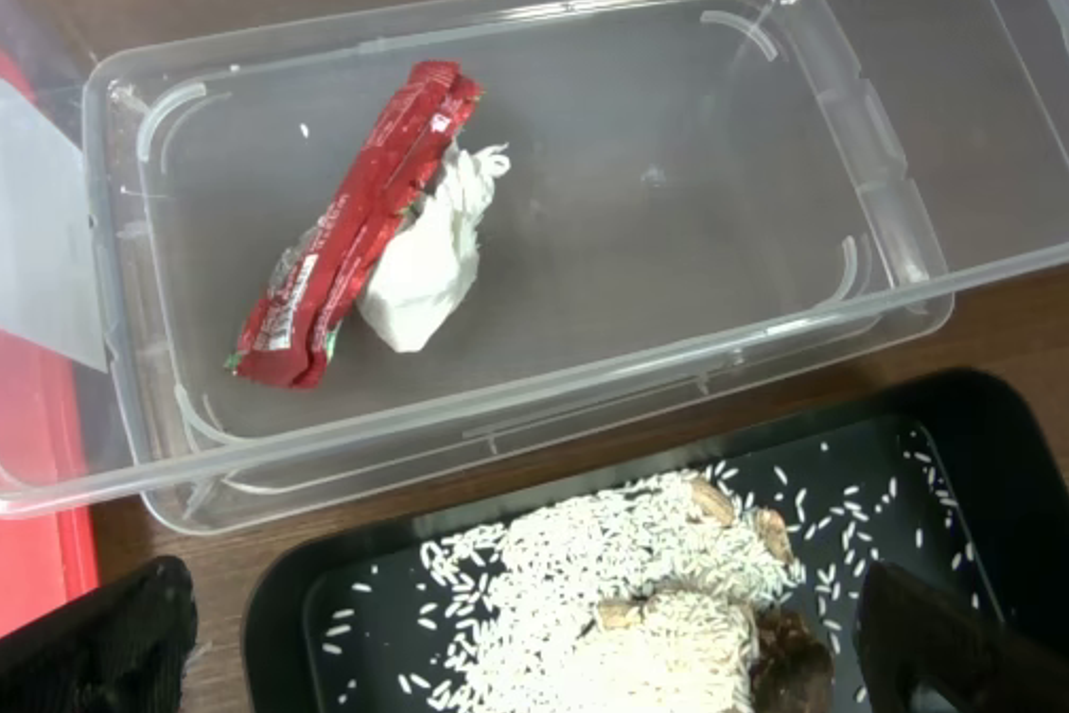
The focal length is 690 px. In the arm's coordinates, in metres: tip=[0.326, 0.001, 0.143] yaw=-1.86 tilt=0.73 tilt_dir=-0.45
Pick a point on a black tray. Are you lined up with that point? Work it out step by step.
Black tray: pixel (947, 429)
Where the gripper would land if lowered vertically: (460, 564)
Error right in the picture ≈ 0.183 m
Error up in the picture ≈ 0.050 m
Picture right, in the arm's axes = (cos(yaw), sin(yaw)) = (cos(-1.86), sin(-1.86)) = (-0.285, -0.958)
Picture up, in the arm's axes = (-sin(yaw), cos(yaw)) = (0.958, -0.285)
Move = error right × picture right + error up × picture up = 0.183 × (-0.285, -0.958) + 0.050 × (0.958, -0.285) = (-0.004, -0.190) m
New position = tip + move = (0.326, 0.001) + (-0.004, -0.190) = (0.322, -0.189) m
Distance to move = √((-0.004)² + (-0.190)²) = 0.190 m
Lined up (within 0.02 m)? 0.190 ≥ 0.02, so no
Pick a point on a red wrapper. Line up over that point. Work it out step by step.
Red wrapper: pixel (283, 353)
Where the gripper would land if lowered vertically: (460, 564)
Error right in the picture ≈ -0.058 m
Error up in the picture ≈ 0.062 m
Picture right, in the arm's axes = (cos(yaw), sin(yaw)) = (cos(-1.86), sin(-1.86)) = (-0.285, -0.958)
Picture up, in the arm's axes = (-sin(yaw), cos(yaw)) = (0.958, -0.285)
Move = error right × picture right + error up × picture up = -0.058 × (-0.285, -0.958) + 0.062 × (0.958, -0.285) = (0.076, 0.038) m
New position = tip + move = (0.326, 0.001) + (0.076, 0.038) = (0.402, 0.039) m
Distance to move = √(0.076² + 0.038²) = 0.085 m
Lined up already (within 0.02 m)? 0.085 ≥ 0.02, so no
